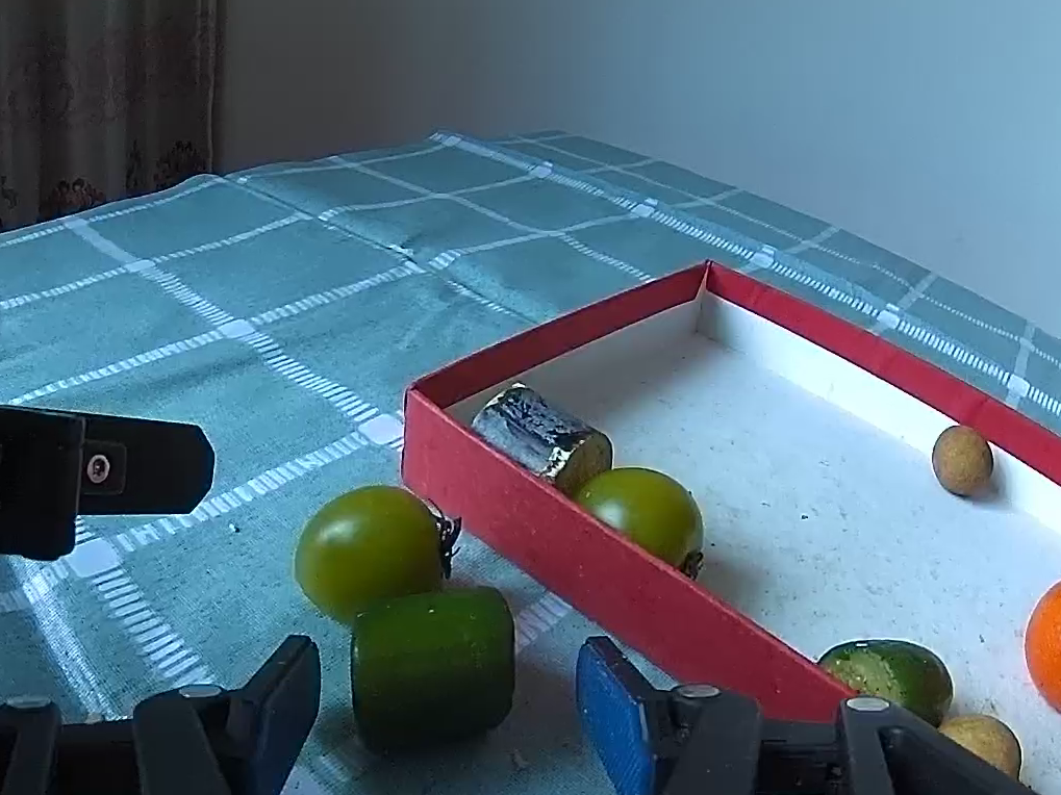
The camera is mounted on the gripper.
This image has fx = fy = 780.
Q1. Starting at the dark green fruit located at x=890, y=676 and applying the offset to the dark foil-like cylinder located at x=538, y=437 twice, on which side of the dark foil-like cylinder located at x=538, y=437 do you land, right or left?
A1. left

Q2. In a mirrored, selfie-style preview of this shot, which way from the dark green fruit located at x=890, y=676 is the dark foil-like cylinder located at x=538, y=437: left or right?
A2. right

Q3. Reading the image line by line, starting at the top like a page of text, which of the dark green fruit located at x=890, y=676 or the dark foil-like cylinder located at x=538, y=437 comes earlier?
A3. the dark foil-like cylinder

